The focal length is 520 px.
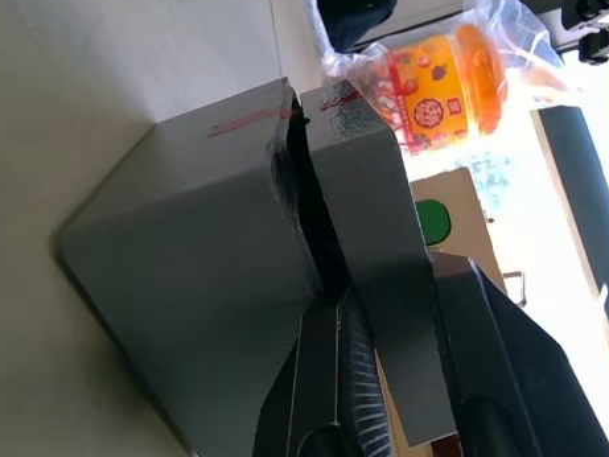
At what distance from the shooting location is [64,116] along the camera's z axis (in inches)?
4.29

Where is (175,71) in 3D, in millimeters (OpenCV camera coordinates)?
(-43, -52, 175)

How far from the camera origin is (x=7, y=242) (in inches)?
3.36

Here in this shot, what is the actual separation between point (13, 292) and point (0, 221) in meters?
0.012

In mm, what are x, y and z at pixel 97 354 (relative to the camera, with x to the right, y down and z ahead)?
(-39, 24, 99)

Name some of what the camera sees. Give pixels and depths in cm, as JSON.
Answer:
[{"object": "lid", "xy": [370, 258], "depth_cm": 9.3}]

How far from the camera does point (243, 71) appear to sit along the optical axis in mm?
265

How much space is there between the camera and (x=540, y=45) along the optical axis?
559 mm

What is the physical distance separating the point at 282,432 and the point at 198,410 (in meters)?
0.046

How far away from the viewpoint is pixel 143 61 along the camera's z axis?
0.503ft

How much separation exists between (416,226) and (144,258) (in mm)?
47

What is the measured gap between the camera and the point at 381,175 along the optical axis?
8.7 centimetres

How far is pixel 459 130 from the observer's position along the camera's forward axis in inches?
21.99

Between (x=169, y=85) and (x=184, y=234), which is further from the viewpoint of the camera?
(x=169, y=85)

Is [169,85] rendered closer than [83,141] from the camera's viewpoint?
No

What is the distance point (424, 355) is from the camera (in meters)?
0.102

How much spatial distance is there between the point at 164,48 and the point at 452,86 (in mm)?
433

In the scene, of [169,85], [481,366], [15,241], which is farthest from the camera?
[169,85]
